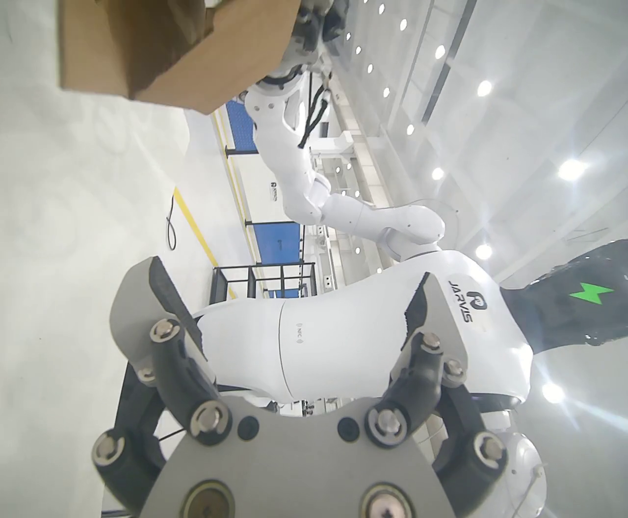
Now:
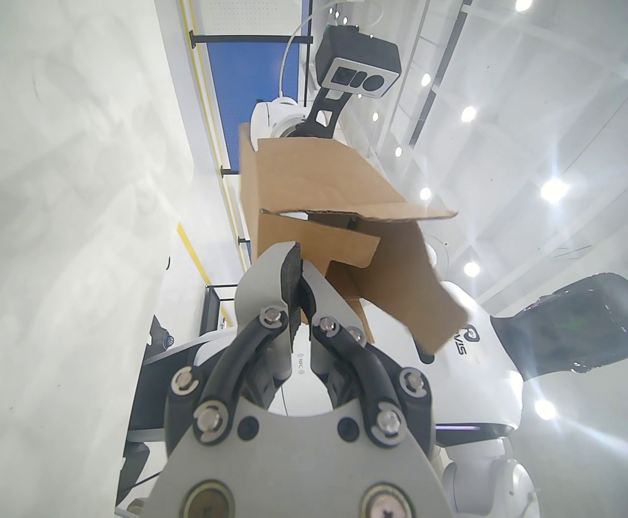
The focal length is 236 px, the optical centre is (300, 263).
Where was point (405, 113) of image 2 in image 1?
[418, 87]
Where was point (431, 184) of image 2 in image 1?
[444, 163]
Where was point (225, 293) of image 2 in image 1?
[233, 275]
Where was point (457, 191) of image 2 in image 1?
[471, 170]
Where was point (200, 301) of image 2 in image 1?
[207, 282]
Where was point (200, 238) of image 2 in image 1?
[206, 220]
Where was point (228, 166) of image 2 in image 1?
[233, 145]
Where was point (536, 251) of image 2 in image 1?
[551, 233]
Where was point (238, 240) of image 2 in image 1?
[245, 223]
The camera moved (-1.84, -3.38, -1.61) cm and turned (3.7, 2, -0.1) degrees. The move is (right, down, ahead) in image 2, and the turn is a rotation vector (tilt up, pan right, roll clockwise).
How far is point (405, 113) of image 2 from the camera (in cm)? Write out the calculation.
In image 1: (418, 87)
Lens distortion: too large to triangulate
Depth by eye: about 462.1 cm
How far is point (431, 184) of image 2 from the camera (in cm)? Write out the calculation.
In image 1: (444, 163)
Lens distortion: small
Corrected for the turn = (444, 163) rotated by (-3.7, -2, 0.1) degrees = (430, 183)
Parallax in x = 430 - 431 = -1 px, too small to triangulate
Depth by eye: about 446.9 cm
